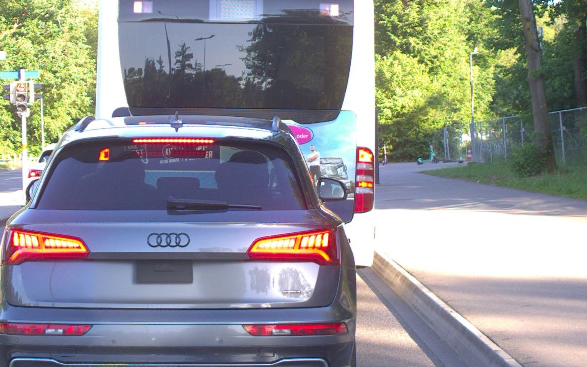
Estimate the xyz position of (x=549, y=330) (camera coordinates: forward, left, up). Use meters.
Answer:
(10.02, -1.82, -1.04)

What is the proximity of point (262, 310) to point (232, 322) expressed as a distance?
0.55ft

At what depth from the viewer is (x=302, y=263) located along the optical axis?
261 inches

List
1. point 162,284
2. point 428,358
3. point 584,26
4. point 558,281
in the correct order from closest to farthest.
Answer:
1. point 162,284
2. point 428,358
3. point 558,281
4. point 584,26

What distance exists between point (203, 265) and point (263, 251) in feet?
0.97

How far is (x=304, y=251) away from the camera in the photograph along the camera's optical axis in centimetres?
665

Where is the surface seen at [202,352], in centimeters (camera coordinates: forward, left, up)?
(652, 42, -78)

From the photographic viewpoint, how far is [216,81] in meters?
12.3

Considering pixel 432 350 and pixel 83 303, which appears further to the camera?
pixel 432 350

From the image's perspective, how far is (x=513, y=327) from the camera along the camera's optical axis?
10211 millimetres

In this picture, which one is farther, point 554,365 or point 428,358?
point 428,358

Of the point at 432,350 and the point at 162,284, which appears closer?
the point at 162,284

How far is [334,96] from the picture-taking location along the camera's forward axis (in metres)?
12.4

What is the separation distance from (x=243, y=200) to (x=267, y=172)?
11.1 inches

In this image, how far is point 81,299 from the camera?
6.54m

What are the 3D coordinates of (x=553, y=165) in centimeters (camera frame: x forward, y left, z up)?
(3907, -722, 50)

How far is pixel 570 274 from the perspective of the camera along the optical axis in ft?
45.0

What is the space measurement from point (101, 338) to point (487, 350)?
12.1ft

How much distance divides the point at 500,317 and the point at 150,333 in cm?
485

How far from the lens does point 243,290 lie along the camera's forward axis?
21.7ft

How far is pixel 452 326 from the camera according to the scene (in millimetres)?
11014

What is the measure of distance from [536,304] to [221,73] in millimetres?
3363

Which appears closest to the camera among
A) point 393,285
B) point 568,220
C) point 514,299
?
point 514,299
